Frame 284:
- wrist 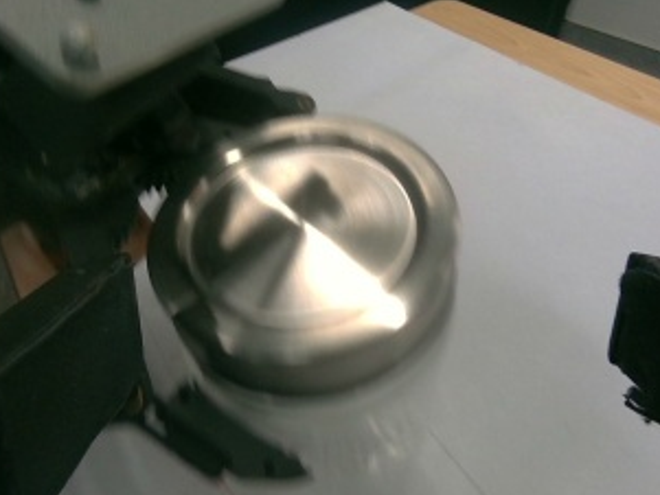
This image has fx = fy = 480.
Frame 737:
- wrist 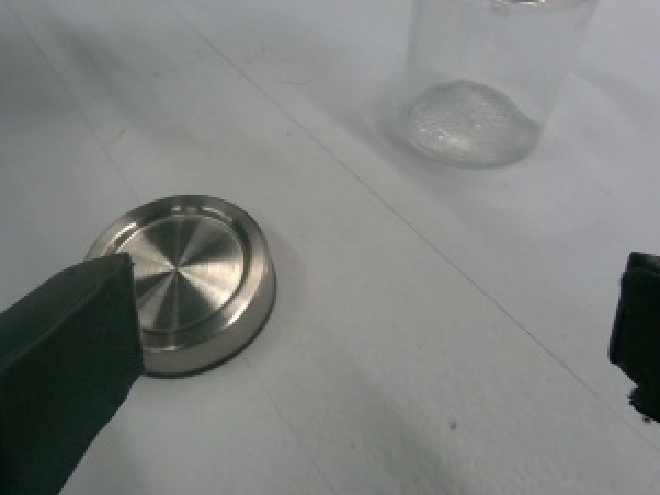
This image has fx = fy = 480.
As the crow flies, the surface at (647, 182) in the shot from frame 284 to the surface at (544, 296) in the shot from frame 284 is thirteen centimetres.
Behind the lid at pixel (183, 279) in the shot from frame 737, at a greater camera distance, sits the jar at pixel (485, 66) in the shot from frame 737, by three centimetres.
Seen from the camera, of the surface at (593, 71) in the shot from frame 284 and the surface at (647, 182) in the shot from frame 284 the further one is the surface at (593, 71) in the shot from frame 284.
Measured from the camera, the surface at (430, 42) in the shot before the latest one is forty-eight centimetres away.
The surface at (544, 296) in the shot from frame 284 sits twenty-seven centimetres from the camera.
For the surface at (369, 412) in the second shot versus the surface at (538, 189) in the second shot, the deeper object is the surface at (538, 189) in the second shot.
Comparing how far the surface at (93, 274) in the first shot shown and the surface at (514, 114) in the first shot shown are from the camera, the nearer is the surface at (93, 274) in the first shot shown.
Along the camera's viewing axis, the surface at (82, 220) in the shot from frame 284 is twelve centimetres out.
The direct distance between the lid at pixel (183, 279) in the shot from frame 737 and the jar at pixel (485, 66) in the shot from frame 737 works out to sixteen centimetres.
